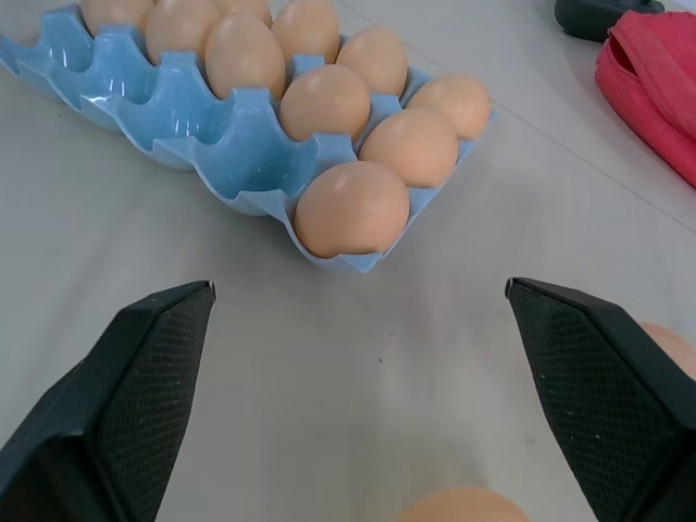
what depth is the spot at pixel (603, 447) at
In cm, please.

6.7cm

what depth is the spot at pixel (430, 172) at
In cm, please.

18.9cm

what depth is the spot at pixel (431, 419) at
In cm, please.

15.0cm

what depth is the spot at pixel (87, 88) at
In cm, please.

19.3cm

